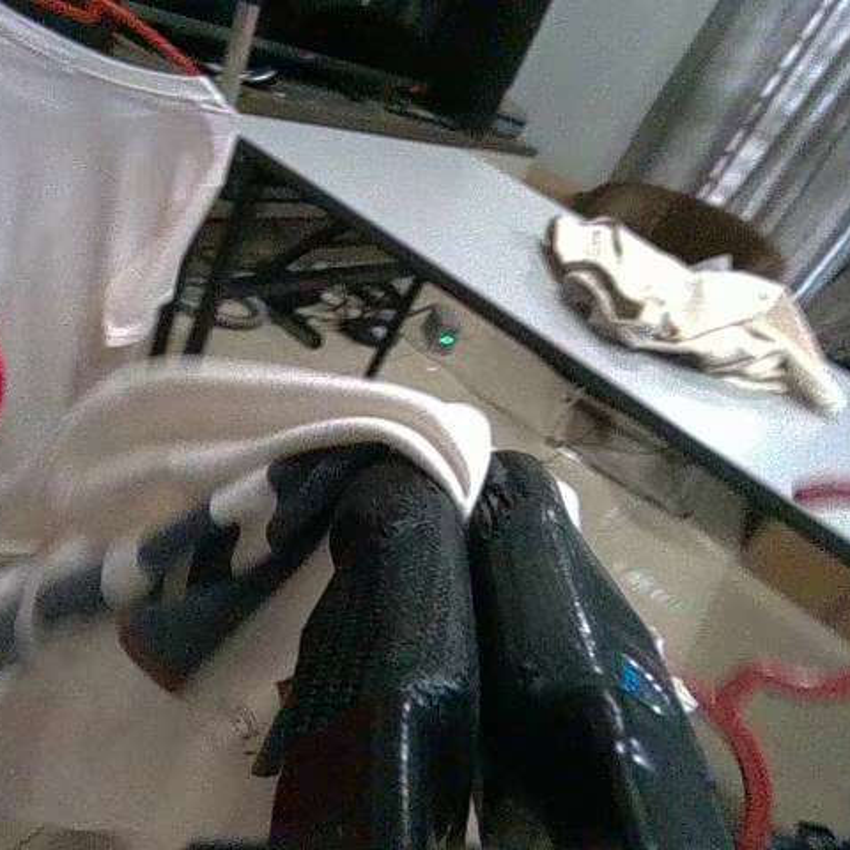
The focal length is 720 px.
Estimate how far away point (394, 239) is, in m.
0.757
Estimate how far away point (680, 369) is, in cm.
78.8
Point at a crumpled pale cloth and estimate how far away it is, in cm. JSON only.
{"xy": [684, 301], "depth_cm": 80.7}
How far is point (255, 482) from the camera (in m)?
0.103
